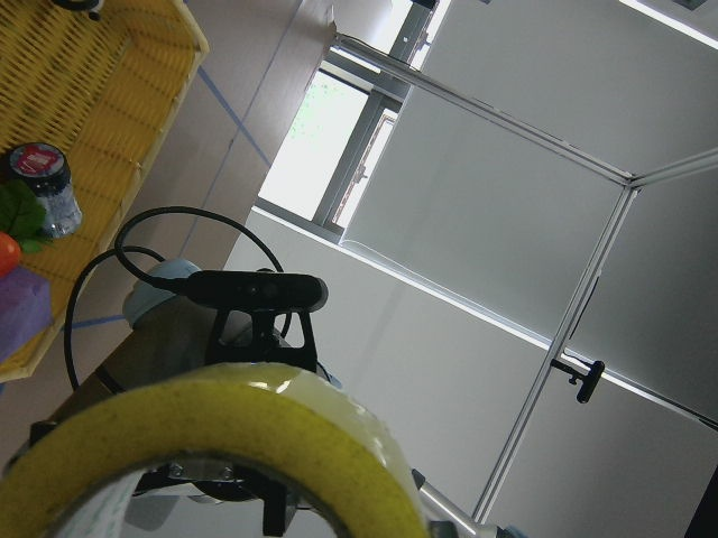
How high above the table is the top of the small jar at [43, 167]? 5.4 cm
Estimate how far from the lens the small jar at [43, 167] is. 44.3 cm
